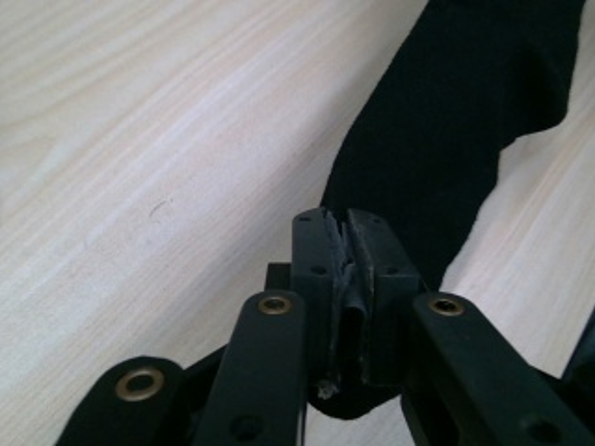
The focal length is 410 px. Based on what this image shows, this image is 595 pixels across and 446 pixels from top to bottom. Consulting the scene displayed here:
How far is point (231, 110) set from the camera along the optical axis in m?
0.20

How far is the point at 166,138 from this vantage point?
7.55 inches

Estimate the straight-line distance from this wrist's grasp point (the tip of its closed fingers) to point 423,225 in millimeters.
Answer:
64

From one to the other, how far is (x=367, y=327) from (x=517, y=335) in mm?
132

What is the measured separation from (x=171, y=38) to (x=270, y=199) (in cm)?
10.7

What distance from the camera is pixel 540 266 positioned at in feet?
0.64

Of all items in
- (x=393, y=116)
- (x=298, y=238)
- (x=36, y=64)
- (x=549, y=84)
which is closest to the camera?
(x=298, y=238)

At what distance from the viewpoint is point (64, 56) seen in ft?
0.66

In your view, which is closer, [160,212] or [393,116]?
[393,116]

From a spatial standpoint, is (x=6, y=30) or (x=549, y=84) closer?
(x=549, y=84)

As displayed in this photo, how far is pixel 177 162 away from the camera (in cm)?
18.8

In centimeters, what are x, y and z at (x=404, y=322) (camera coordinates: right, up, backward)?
(2.1, -2.0, -7.9)

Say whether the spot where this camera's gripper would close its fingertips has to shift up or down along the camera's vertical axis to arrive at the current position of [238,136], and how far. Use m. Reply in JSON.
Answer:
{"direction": "up", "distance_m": 0.050}

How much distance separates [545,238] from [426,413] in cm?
16.8

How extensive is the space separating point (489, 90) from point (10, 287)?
0.676 ft

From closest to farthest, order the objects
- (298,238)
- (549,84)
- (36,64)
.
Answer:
(298,238) < (549,84) < (36,64)

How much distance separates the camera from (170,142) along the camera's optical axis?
0.19 m

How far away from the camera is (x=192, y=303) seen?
0.17 metres

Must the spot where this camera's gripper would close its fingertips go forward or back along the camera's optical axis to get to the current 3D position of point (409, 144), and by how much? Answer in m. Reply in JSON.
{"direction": "forward", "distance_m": 0.037}

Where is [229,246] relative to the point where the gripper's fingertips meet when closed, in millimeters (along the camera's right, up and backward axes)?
(-40, -3, -63)

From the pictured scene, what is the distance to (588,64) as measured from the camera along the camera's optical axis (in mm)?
254

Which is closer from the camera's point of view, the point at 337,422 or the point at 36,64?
the point at 337,422

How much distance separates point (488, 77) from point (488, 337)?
13.2 cm

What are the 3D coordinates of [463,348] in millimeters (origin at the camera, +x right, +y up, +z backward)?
(26, -19, -62)

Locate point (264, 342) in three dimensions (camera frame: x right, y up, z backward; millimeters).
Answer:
(-5, -19, -63)

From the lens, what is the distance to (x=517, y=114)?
186mm
